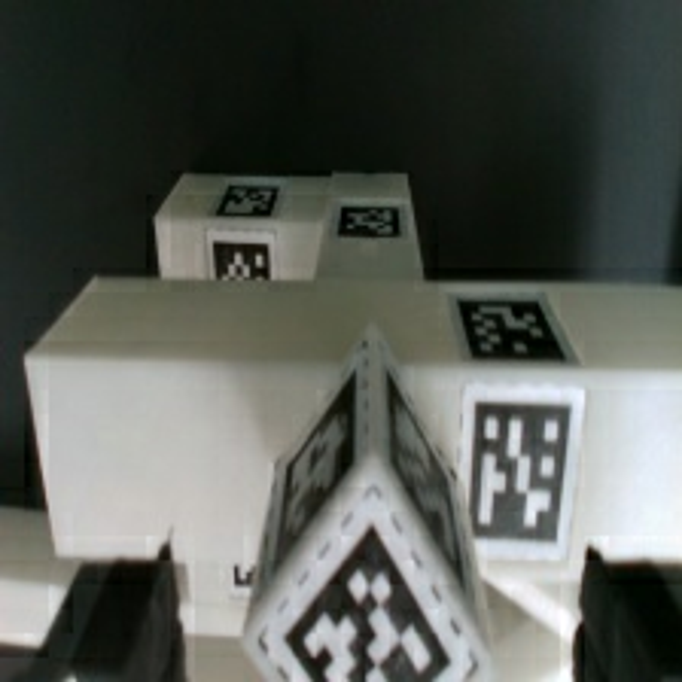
- In terms of distance to the camera, which is greater: the surface at (296,646) or the surface at (248,83)?
- The surface at (248,83)
- how much deeper in the frame is the surface at (56,175) than the surface at (391,309)
No need to be exact.
- Roughly 8 centimetres
- I need to know which is nearer the camera, the surface at (162,175) or the surface at (89,385).
- The surface at (89,385)
